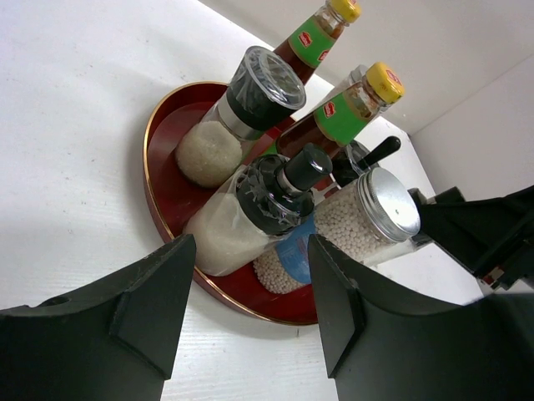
Operator: Is the red tray at (163, 193) to the gripper's left or to its right?
Robot: Left.
Operator: The red tray at (163, 193) — how far ahead of the fingertips along the approach axis? Say it as you would aloud.
Robot: Twelve centimetres.
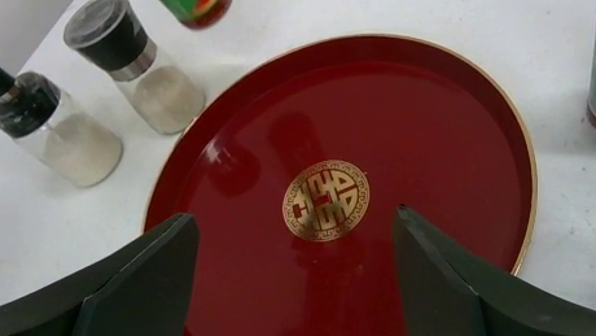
Operator: Is the round red tray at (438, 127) to the gripper's left or to its right?
Robot: Right.
Operator: The round red tray — how far ahead of the fingertips along the approach axis? Say it as you would aloud.
Robot: Nineteen centimetres.
